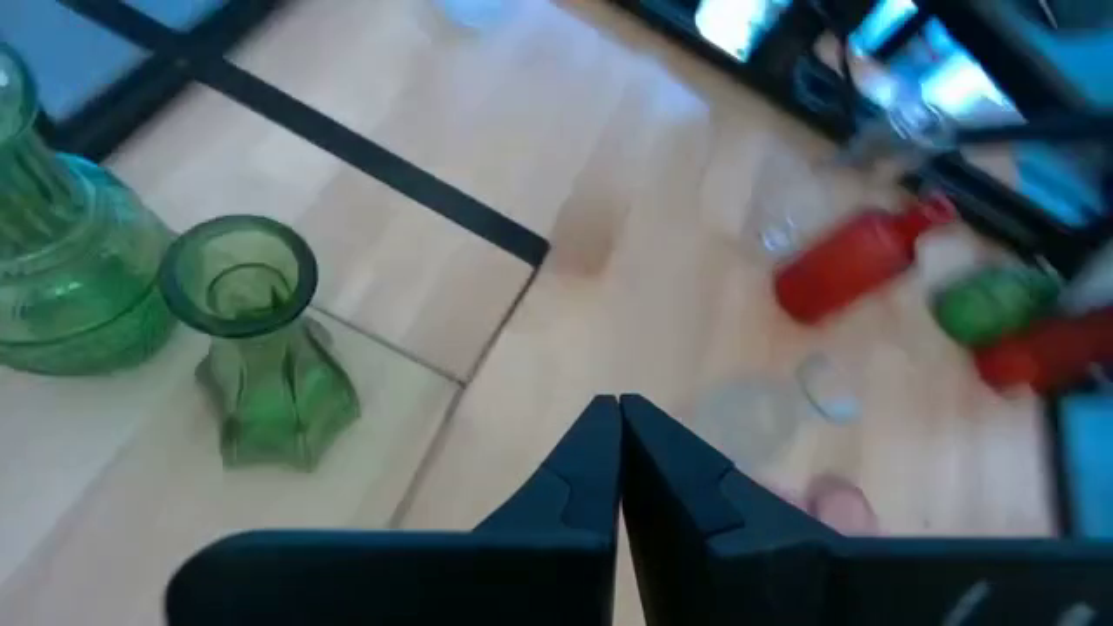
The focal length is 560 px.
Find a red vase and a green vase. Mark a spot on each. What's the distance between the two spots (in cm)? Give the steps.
Red vase: at (863, 253), depth ~ 38.5 cm
Green vase: at (237, 277), depth ~ 15.9 cm
Gap across the image ~ 30.2 cm
Depth gap = 38.5 - 15.9 = 22.6 cm
Distance = sqrt(gap across the image**2 + depth gap**2) = sqrt(30.2**2 + 22.6**2) = 37.7 cm
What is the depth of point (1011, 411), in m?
0.49
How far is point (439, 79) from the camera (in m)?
0.42
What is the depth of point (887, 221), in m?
0.37
